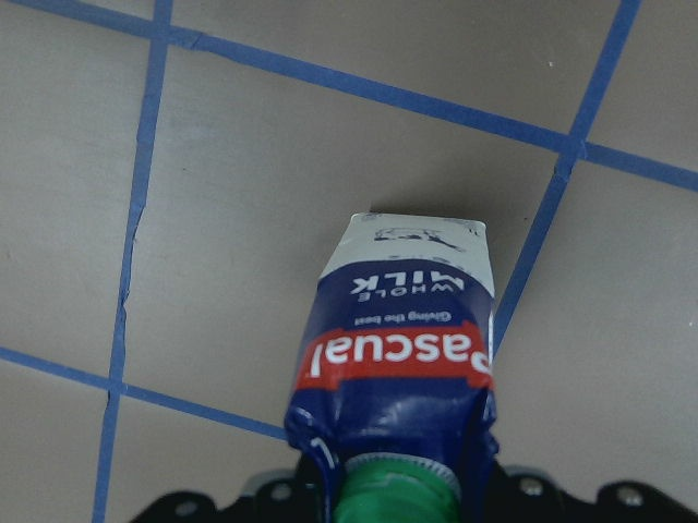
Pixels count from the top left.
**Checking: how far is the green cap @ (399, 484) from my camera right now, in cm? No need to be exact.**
12 cm

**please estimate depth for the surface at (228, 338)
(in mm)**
341 mm

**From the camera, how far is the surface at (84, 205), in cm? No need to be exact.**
32 cm

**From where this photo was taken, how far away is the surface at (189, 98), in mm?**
291 mm

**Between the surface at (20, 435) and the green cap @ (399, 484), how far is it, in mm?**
385 mm

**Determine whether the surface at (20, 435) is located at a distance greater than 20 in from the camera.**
nope

